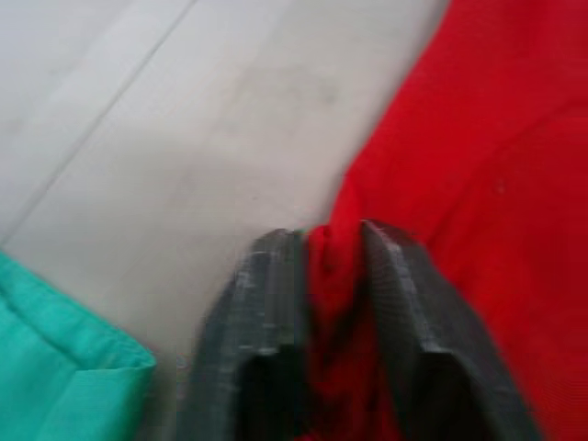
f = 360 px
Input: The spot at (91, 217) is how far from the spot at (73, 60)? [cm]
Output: ~6.2 cm
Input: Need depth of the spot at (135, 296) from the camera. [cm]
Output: ~9.5 cm
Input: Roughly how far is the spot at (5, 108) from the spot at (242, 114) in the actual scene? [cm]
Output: ~8.0 cm
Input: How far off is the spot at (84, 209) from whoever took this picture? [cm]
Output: ~10.8 cm
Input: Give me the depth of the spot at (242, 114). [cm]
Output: ~11.8 cm
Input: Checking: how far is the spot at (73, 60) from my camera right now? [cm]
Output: ~12.6 cm
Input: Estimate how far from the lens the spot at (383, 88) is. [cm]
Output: ~11.8 cm
